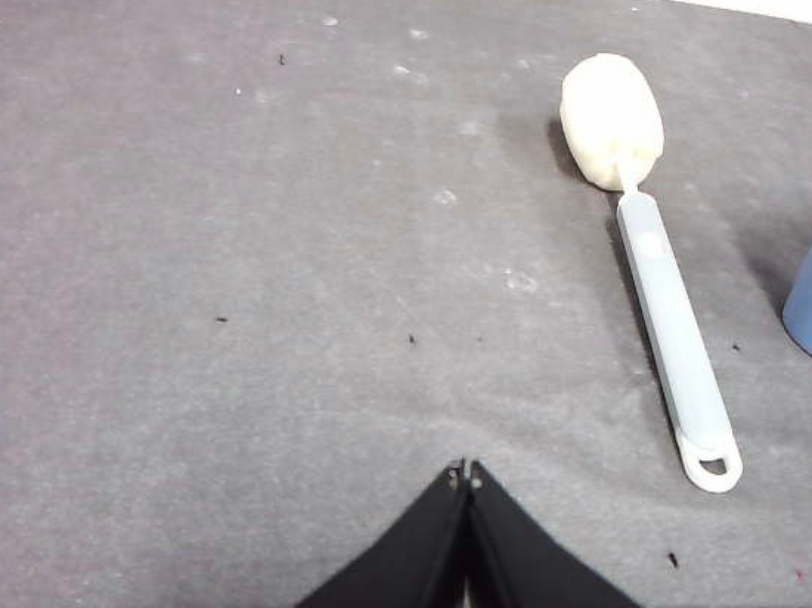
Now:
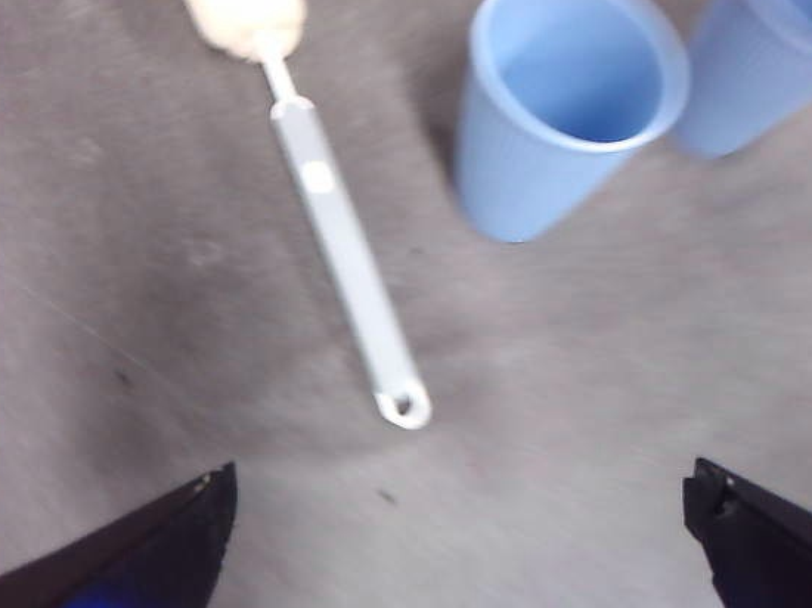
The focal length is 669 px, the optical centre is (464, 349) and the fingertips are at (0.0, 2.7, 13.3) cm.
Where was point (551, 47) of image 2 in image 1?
out of view
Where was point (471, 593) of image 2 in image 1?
out of view
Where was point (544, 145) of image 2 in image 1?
out of view
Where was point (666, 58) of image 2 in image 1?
out of view
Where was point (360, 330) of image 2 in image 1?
[673, 375]
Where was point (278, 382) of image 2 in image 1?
[565, 397]
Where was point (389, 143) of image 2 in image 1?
[713, 265]
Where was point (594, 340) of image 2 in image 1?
out of view
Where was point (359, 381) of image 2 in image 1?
[656, 429]
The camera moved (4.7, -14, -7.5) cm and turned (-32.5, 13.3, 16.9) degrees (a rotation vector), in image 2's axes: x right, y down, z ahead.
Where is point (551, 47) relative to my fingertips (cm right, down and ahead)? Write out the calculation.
Same point in image 1: out of view, so can't triangulate
Depth by eye: about 30.1 cm
Right of the camera = (x - centre x) * depth / focal length = (551 - 464) * 30.1 / 669 = 3.9 cm
Down from the camera = (y - centre y) * depth / focal length = (47 - 349) * 30.1 / 669 = -13.6 cm
From the fingertips = (right, down, depth) - fingertips = (3.9, -13.6, 30.1) - (0.0, 2.7, 13.3) = (3.9, -16.3, 16.8) cm
Between the fingers? no
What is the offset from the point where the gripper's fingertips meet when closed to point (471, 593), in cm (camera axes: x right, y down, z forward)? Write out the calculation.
Same point in image 1: out of view, so can't triangulate
Depth by eye: about 29.1 cm
Right of the camera = (x - centre x) * depth / focal length = (471 - 464) * 29.1 / 669 = 0.3 cm
Down from the camera = (y - centre y) * depth / focal length = (593 - 349) * 29.1 / 669 = 10.6 cm
From the fingertips = (right, down, depth) - fingertips = (0.3, 10.6, 29.1) - (0.0, 2.7, 13.3) = (0.3, 7.9, 15.8) cm
Between the fingers? no
